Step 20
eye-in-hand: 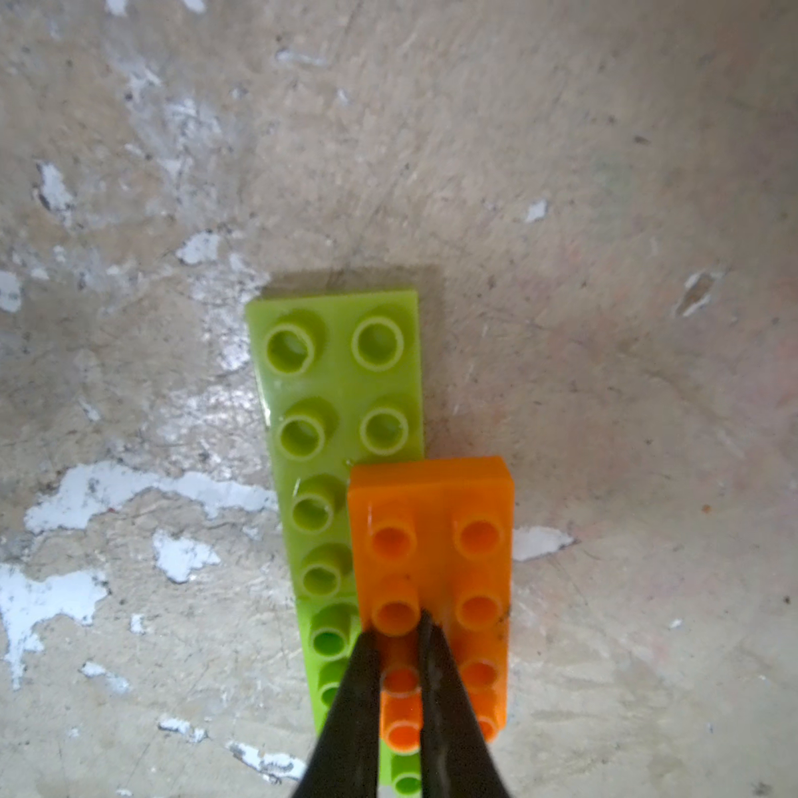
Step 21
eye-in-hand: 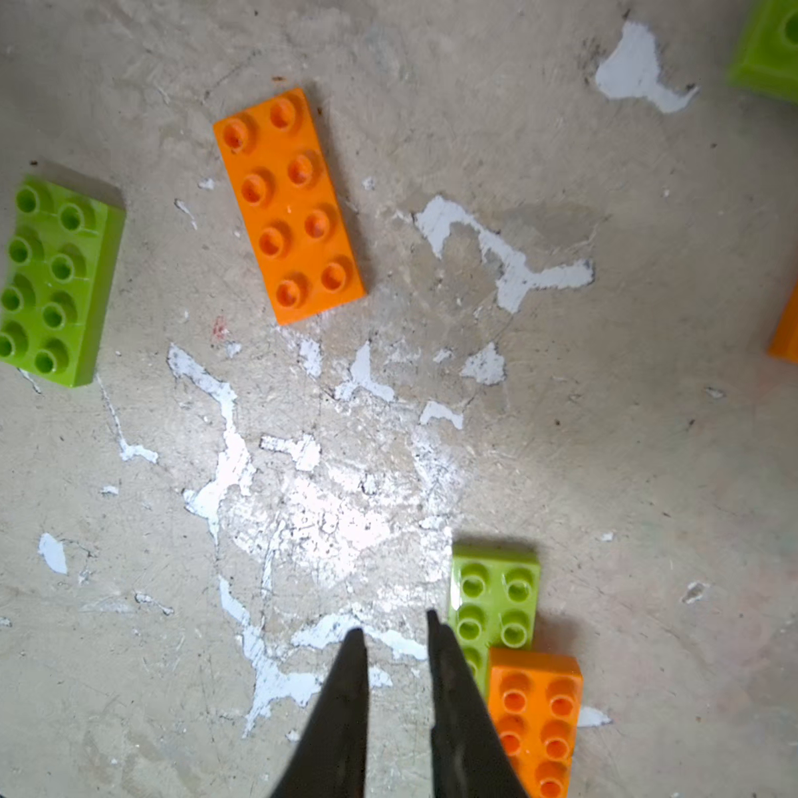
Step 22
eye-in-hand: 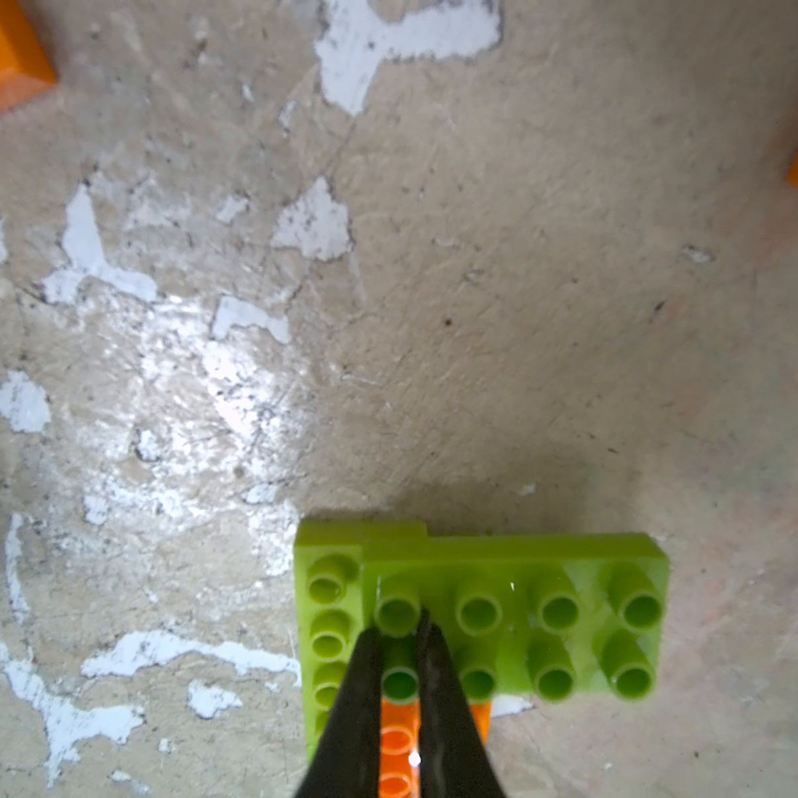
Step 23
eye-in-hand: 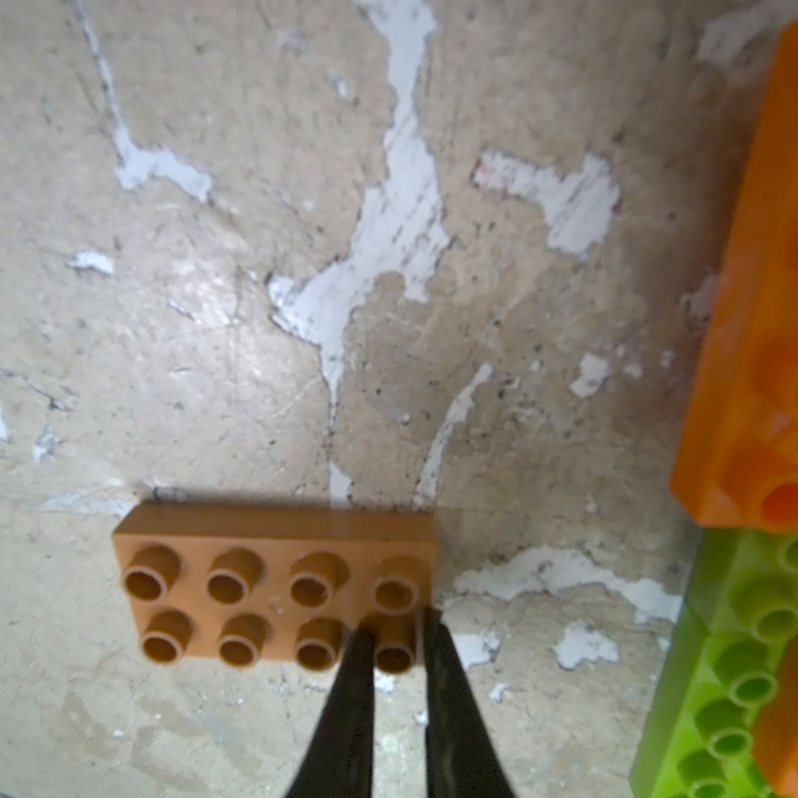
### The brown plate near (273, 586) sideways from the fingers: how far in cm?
2.5 to the left

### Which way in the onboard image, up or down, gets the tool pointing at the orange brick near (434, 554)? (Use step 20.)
up

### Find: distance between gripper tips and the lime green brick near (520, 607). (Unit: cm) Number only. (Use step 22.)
2.7

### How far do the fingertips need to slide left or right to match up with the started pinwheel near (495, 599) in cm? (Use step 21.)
3.6 to the right

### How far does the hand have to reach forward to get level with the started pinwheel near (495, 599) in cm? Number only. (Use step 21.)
5.4

